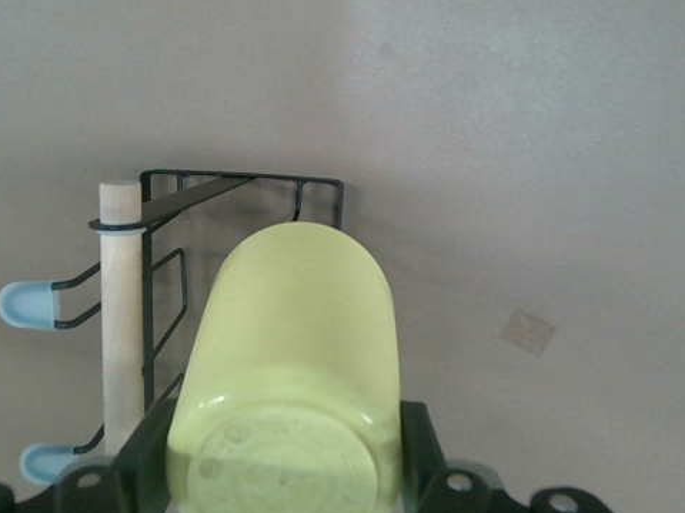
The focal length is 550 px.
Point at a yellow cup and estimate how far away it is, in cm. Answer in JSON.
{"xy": [284, 435], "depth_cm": 12.5}
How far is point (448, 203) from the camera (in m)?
0.347
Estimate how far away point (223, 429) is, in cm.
12.6
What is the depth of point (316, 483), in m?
0.128
